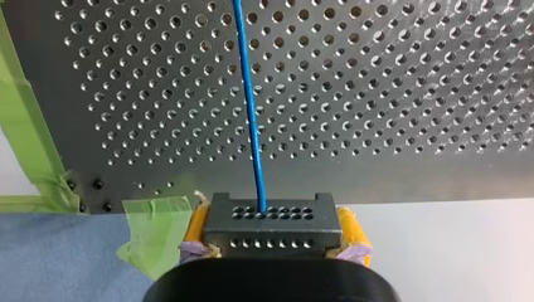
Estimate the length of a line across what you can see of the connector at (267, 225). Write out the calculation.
Actual span ≈ 4.0 cm
Edges: (204, 225), (339, 225)
Apparent span = 339 - 204 = 135 px
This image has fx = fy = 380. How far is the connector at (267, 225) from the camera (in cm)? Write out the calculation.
Distance = focal length * actual span / apparent span = 380 * 4.0 / 135 = 11.3 cm
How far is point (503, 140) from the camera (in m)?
0.352
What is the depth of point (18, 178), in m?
0.389
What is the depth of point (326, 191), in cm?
38.9
